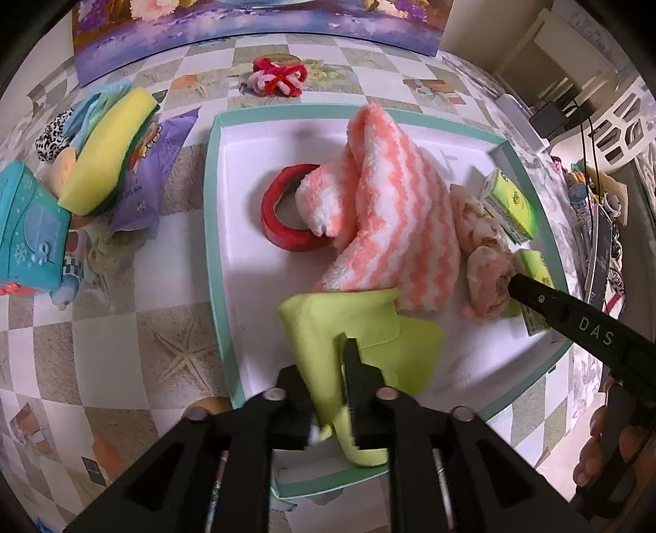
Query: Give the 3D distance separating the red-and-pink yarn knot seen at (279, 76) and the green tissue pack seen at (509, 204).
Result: Just about 23.0 cm.
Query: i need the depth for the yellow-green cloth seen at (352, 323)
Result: It's 11.7 cm away.
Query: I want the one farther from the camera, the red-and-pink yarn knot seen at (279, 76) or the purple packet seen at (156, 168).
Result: The more distant is the red-and-pink yarn knot.
